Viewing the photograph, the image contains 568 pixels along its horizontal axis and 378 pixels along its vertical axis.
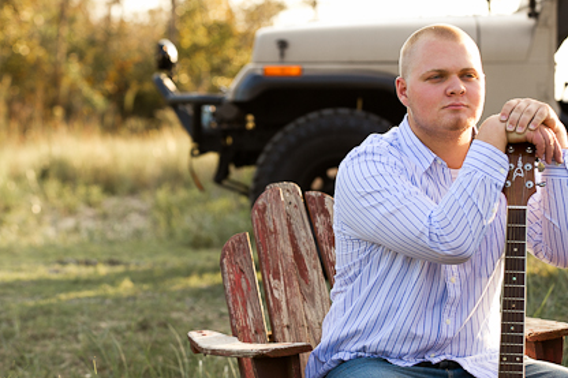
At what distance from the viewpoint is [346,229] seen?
229cm

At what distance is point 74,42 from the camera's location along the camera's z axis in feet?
76.4

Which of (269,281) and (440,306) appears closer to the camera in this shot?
(440,306)

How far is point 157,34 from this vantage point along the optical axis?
87.6 feet

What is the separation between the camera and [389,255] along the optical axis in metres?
2.19

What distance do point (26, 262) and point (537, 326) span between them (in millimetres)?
5015

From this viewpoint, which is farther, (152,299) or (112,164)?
(112,164)

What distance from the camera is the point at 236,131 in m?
6.03

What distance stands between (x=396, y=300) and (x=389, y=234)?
0.21 m

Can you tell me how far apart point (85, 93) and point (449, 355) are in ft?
65.5

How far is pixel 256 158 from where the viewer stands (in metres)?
6.20

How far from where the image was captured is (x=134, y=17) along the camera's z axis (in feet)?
94.6

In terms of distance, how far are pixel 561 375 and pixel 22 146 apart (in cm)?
1143

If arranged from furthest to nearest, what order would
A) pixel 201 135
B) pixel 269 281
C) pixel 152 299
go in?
pixel 201 135, pixel 152 299, pixel 269 281

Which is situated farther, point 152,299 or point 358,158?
point 152,299

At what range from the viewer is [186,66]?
19.8m

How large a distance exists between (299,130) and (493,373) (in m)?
3.47

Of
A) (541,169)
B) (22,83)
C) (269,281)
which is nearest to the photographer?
(541,169)

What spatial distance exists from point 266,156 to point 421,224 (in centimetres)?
355

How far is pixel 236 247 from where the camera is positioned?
2672 mm

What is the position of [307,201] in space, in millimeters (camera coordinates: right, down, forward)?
(82, 42, 2938)

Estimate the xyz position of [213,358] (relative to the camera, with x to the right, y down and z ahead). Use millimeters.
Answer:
(-299, 719, 3602)

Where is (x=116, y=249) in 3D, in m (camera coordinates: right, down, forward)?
(-1.46, 0.53, 7.43)
